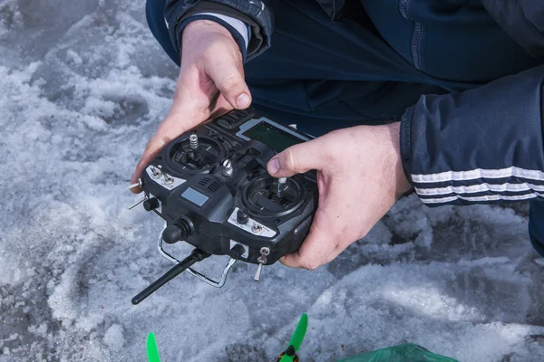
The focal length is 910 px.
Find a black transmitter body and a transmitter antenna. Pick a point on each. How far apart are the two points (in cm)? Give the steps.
Black transmitter body: at (231, 190), depth ≈ 80.6 cm
Transmitter antenna: at (171, 274), depth ≈ 78.1 cm
Gap in the image plane ≈ 8.7 cm
Depth gap = 80.6 - 78.1 = 2.5 cm
Distance = √(gap in the image plane² + depth gap²) = √(8.7² + 2.5²) = 9.1 cm
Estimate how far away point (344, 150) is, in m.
0.798
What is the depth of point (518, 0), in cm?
77.5
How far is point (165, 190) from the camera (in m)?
0.796
